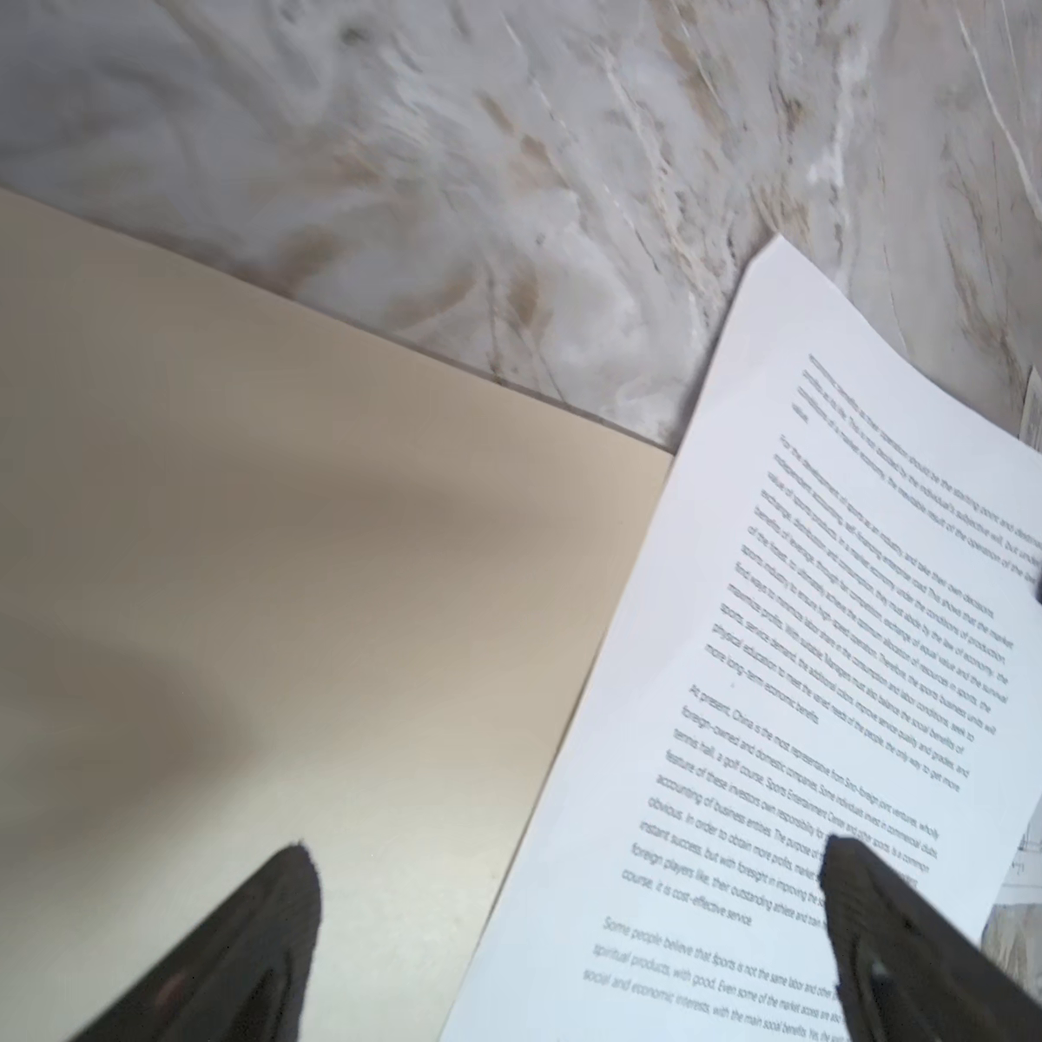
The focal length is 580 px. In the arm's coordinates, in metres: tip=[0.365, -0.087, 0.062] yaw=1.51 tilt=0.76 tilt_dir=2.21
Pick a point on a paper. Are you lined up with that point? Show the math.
Paper: at (840, 678)
Going straight down, the gripper lands at: (434, 782)
Offset right in the picture: about 0.159 m
Offset up in the picture: about 0.002 m
Picture right, in the arm's axes = (cos(yaw), sin(yaw)) = (cos(1.51), sin(1.51)) = (0.061, 0.998)
Picture up, in the arm's axes = (-sin(yaw), cos(yaw)) = (-0.998, 0.061)
Move = offset right * picture right + offset up * picture up = 0.159 * (0.061, 0.998) + 0.002 * (-0.998, 0.061) = (0.008, 0.159) m
New position = tip + move = (0.365, -0.087) + (0.008, 0.159) = (0.373, 0.072) m
Length of the move = sqrt(0.008^2 + 0.159^2) = 0.159 m
Lined up (within 0.02 m)? 0.159 >= 0.02, so no
